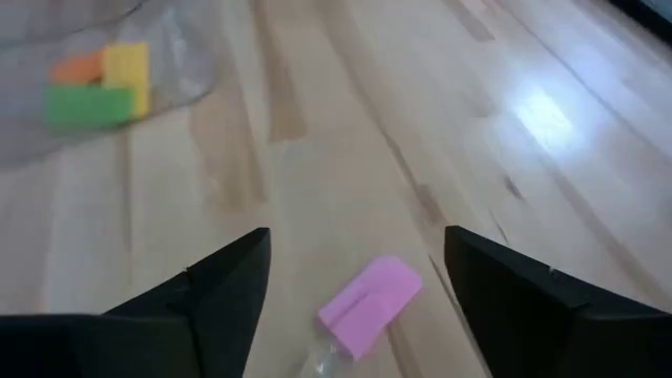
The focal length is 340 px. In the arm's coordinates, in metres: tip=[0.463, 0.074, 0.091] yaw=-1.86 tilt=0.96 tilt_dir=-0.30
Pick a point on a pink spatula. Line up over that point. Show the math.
Pink spatula: pixel (370, 308)
Going straight down, the gripper lands at: (351, 320)
Offset right in the image ~ 0.010 m
Offset up in the image ~ 0.007 m
Image right, in the arm's axes = (cos(yaw), sin(yaw)) = (cos(-1.86), sin(-1.86)) = (-0.285, -0.958)
Image up, in the arm's axes = (-sin(yaw), cos(yaw)) = (0.958, -0.285)
Move = offset right * image right + offset up * image up = 0.010 * (-0.285, -0.958) + 0.007 * (0.958, -0.285) = (0.004, -0.012) m
New position = tip + move = (0.463, 0.074) + (0.004, -0.012) = (0.467, 0.062) m
Length of the move = sqrt(0.004**2 + (-0.012)**2) = 0.013 m
Lined up to begin with (within 0.02 m)? 0.013 < 0.02, so yes
